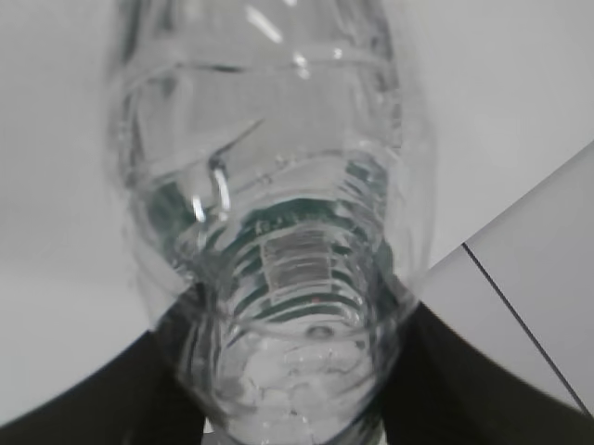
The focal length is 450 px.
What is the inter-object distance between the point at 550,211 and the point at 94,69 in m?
0.39

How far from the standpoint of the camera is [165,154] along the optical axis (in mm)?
263

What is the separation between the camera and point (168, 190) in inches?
10.55

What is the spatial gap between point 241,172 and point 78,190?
0.317ft

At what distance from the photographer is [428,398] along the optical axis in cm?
7.4

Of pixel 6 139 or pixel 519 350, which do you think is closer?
pixel 6 139

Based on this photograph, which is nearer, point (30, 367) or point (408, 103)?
point (408, 103)

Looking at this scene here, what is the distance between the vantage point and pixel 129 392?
7.0 centimetres

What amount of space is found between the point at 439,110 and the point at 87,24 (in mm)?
222

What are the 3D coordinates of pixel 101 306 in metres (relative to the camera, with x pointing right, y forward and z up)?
(-0.152, 0.353, -0.078)

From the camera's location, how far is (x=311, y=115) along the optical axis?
280 mm

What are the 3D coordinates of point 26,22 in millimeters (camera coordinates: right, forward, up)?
(-119, 200, 80)

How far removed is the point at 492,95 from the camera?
0.32 m

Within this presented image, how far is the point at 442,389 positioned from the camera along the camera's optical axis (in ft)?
0.23

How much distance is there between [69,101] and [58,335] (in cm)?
21.6

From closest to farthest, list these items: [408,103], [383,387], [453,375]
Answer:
[453,375] < [383,387] < [408,103]

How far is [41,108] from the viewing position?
0.23m
